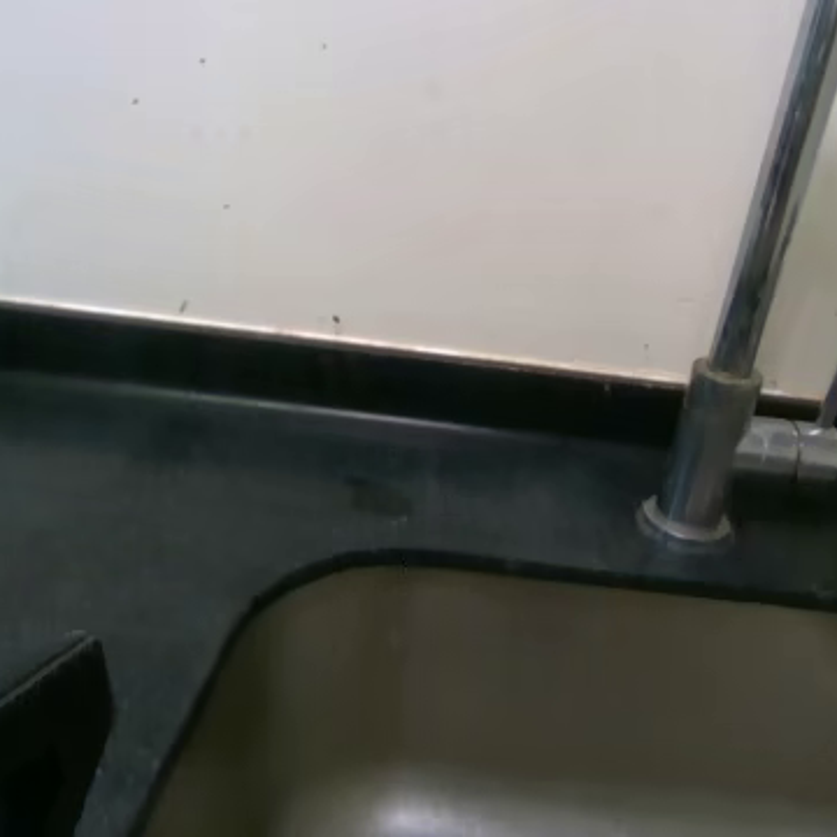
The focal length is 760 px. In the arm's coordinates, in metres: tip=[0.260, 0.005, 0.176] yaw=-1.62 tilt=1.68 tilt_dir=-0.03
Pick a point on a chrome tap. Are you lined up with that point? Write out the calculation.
Chrome tap: pixel (759, 256)
Where the gripper would land if lowered straight down: below the image
Gap right in the image ≈ 0.112 m
Gap up in the image ≈ 0.292 m
Image right, in the arm's axes = (cos(yaw), sin(yaw)) = (cos(-1.62), sin(-1.62)) = (-0.049, -0.999)
Image up, in the arm's axes = (-sin(yaw), cos(yaw)) = (0.999, -0.049)
Move = gap right · image right + gap up · image up = 0.112 · (-0.049, -0.999) + 0.292 · (0.999, -0.049) = (0.286, -0.126) m
Target = tip + move = (0.260, 0.005) + (0.286, -0.126) = (0.546, -0.121) m
Distance to move = √(0.286² + (-0.126)²) = 0.313 m
Lined up (within 0.02 m)? 0.313 ≥ 0.02, so no
